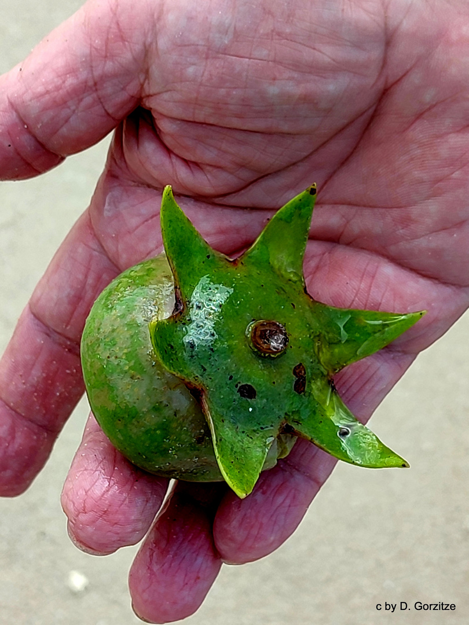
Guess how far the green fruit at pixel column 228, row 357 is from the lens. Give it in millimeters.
Roughly 264 mm.
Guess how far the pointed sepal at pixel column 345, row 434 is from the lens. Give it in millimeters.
Roughly 270 mm.
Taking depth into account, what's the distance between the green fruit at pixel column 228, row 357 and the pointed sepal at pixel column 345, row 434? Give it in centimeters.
Roughly 3.3 cm.
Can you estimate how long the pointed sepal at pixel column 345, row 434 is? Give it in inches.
Roughly 1.0 in.
